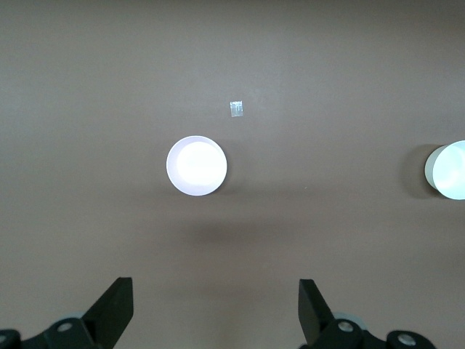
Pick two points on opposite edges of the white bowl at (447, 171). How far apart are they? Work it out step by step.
Real size ≈ 10.6 cm
Opposite edges: (444, 145), (444, 196)
Size in pixels = 196 − 145 = 51 px
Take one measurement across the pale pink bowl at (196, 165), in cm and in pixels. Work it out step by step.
Real size ≈ 12.6 cm
Opposite edges: (174, 144), (218, 187)
Size in pixels = √((218 − 174)² + (187 − 144)²) = 62 px
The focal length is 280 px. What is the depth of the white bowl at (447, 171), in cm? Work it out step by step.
Depth = focal length × real size ÷ size in pixels = 280 × 10.6 ÷ 51 = 58.2 cm
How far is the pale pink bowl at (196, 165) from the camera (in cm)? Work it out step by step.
Depth = focal length × real size ÷ size in pixels = 280 × 12.6 ÷ 62 = 56.9 cm
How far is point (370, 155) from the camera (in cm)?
58.9
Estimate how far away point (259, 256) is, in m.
0.627
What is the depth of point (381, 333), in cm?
65.4
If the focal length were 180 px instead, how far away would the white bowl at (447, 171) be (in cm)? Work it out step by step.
Depth = focal length × real size ÷ size in pixels = 180 × 10.6 ÷ 51 = 37.4 cm
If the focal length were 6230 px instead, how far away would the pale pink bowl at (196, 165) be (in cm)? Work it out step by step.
Depth = focal length × real size ÷ size in pixels = 6230 × 12.6 ÷ 62 = 1266.1 cm
